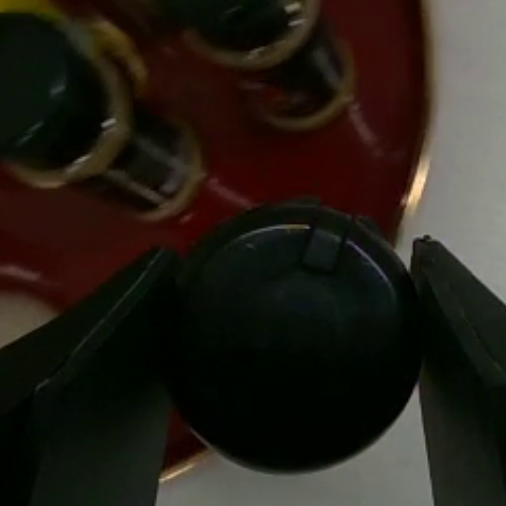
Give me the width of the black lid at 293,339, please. About 0.037 meters across.
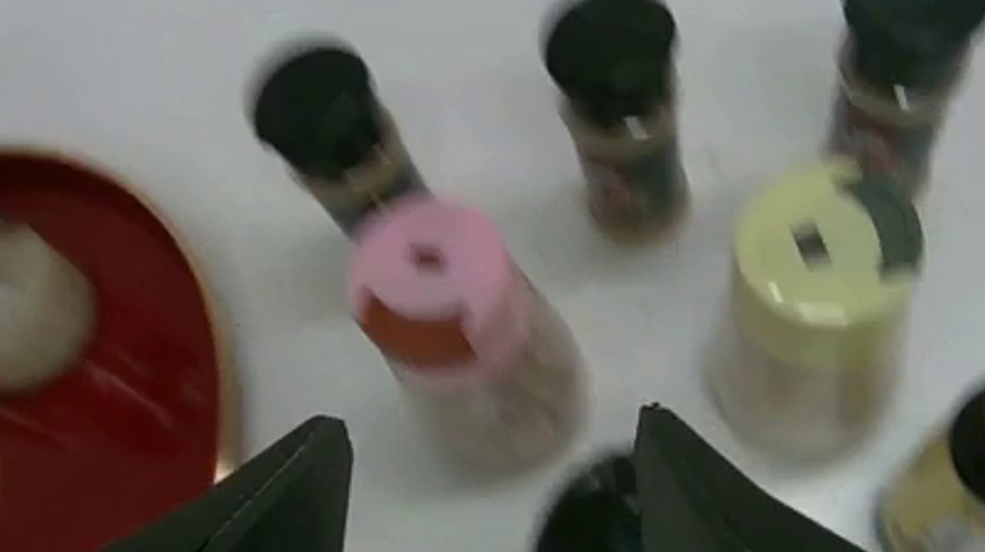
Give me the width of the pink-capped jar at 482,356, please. About 0.047 meters across.
